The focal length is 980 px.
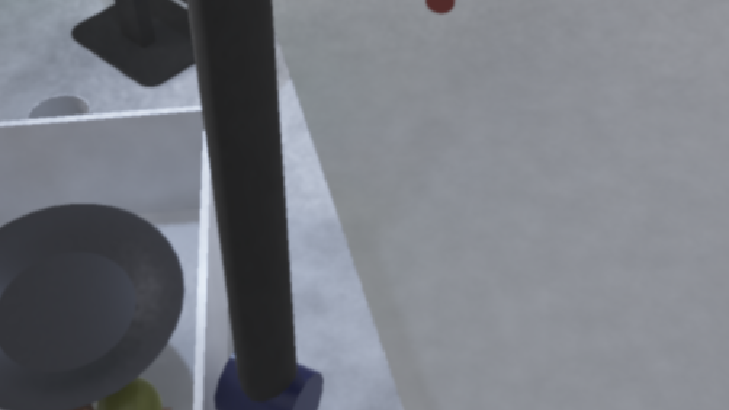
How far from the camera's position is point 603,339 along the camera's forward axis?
193.8 cm

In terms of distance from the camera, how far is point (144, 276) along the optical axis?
105.9cm

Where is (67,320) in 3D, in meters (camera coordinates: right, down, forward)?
(-0.315, 0.122, 1.029)

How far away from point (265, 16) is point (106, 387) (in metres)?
0.48

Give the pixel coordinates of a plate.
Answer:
[60, 308]

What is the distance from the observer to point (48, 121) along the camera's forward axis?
3.776 feet

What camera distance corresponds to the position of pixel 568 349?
192.3cm

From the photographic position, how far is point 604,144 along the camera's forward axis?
7.617 feet

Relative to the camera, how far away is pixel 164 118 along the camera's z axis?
3.812 ft

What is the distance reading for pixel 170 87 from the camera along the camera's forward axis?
145.7 centimetres

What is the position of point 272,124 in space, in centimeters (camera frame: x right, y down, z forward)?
(-6.7, -5.8, 70.4)

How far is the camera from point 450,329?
196.1cm
